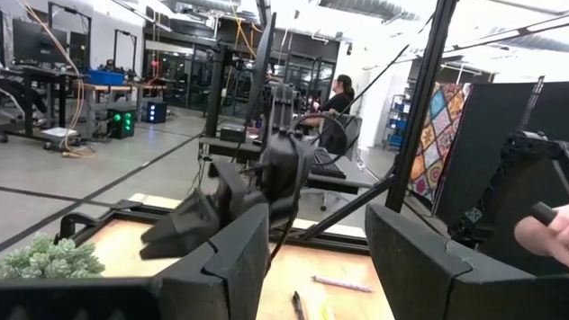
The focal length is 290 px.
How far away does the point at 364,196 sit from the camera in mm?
767

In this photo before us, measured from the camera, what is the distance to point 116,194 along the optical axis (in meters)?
2.761

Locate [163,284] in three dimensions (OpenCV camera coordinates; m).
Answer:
(-0.015, 0.015, 0.036)

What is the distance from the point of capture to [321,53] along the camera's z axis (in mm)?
5412

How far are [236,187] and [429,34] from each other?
2.115 ft

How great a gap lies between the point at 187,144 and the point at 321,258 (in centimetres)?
466.6

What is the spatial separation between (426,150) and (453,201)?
0.842 m

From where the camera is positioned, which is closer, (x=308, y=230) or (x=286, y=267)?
(x=286, y=267)

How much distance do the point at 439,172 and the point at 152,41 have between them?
5.206 m

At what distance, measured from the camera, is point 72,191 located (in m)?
2.660

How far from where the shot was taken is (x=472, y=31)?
163.86 inches

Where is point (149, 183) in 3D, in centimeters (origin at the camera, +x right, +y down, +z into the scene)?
(-144.2, 25.6, 312.9)

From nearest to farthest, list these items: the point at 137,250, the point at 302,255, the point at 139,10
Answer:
1. the point at 137,250
2. the point at 302,255
3. the point at 139,10

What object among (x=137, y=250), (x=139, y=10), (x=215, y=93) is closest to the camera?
(x=137, y=250)

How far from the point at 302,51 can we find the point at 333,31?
2.131 ft

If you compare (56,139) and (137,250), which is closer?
(137,250)

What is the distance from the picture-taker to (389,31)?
506.7 centimetres

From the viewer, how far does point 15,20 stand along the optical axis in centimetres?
335.1

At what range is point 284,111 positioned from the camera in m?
0.521

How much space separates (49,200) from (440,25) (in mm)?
3020

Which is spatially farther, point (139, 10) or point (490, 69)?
point (139, 10)

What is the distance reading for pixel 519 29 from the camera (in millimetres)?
3656

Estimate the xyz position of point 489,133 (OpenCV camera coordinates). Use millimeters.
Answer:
(2108, -273, 2951)
